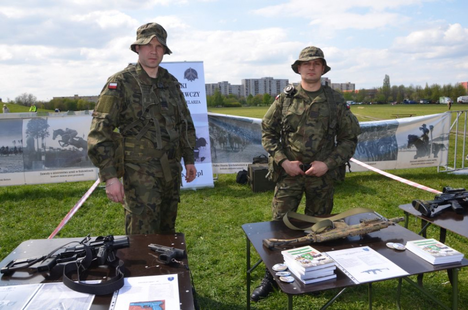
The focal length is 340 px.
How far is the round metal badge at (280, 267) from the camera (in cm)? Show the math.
Edge pixels: (271, 268), (287, 267)
Actual size: about 8.7 cm
Size in the image = sqrt((287 - 271)^2 + (268 - 267)^2) = 16 px
Distance from the camera = focal length * actual size / size in the image = 340 * 8.7 / 16 = 184.9 cm
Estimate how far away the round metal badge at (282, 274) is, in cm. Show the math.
Edge pixels: (275, 273), (290, 273)
Actual size: about 8.5 cm
Size in the image = 290 - 275 = 15 px
Distance from the camera = focal length * actual size / size in the image = 340 * 8.5 / 15 = 192.7 cm
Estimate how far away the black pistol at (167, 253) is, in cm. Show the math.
Edge pixels: (148, 247), (186, 254)
Actual size: about 22.0 cm
Size in the image = sqrt((186 - 148)^2 + (254 - 247)^2) = 39 px
Distance from the camera = focal length * actual size / size in the image = 340 * 22.0 / 39 = 191.8 cm
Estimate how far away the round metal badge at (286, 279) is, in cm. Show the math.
Edge pixels: (279, 280), (294, 279)
Actual size: about 8.0 cm
Size in the image = sqrt((294 - 279)^2 + (280 - 279)^2) = 15 px
Distance from the camera = focal length * actual size / size in the image = 340 * 8.0 / 15 = 181.3 cm
